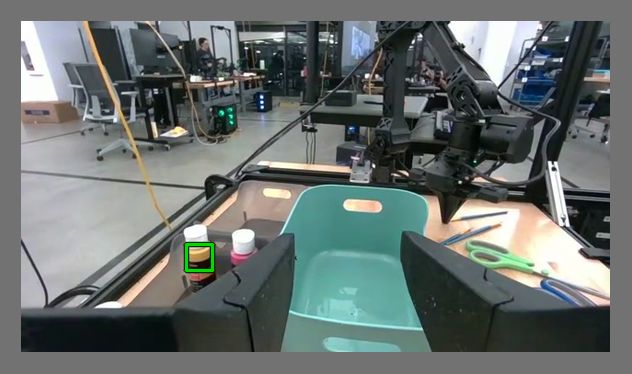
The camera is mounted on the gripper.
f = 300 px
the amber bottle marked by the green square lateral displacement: Left by 16.2 centimeters.
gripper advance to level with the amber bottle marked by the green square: 22.7 centimeters.
